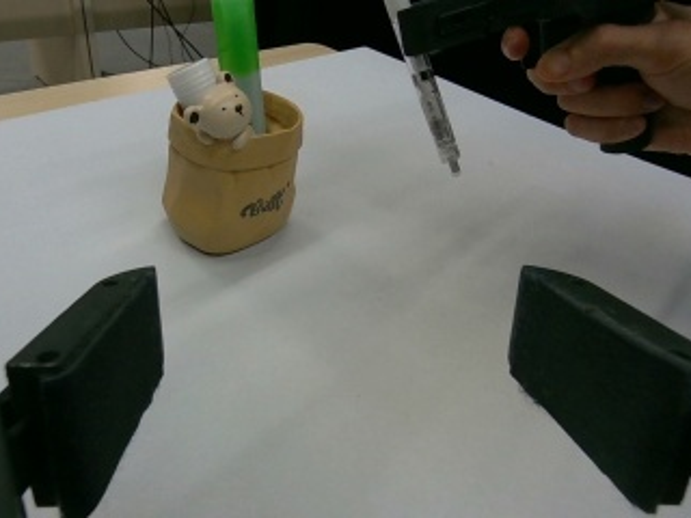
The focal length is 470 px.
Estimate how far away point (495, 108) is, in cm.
55.8
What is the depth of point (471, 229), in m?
0.35
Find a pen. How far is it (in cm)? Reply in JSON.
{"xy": [232, 37], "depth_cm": 27.1}
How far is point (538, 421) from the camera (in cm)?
23.1
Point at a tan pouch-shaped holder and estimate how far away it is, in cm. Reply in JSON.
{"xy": [227, 188], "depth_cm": 26.0}
